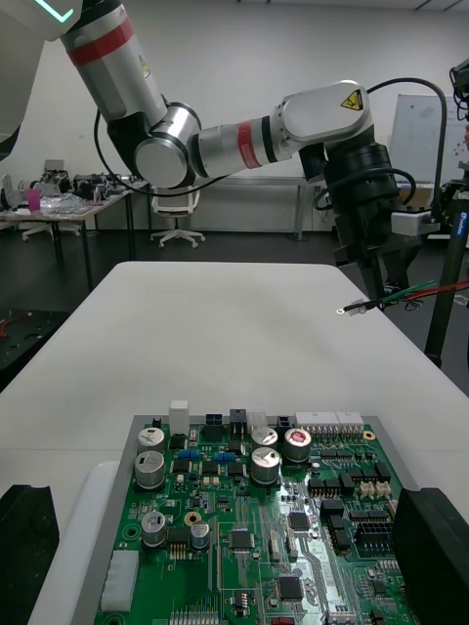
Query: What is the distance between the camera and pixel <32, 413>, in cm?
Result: Looks like 52.7 cm.
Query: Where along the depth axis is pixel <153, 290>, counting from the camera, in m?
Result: It's 1.022 m away.
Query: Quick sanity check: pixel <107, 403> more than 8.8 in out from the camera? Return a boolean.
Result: true
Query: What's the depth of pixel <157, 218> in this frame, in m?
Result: It's 5.386 m away.
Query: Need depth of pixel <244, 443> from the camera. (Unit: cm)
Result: 26.8 cm, roughly.
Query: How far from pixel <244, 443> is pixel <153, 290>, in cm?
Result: The distance is about 79.8 cm.
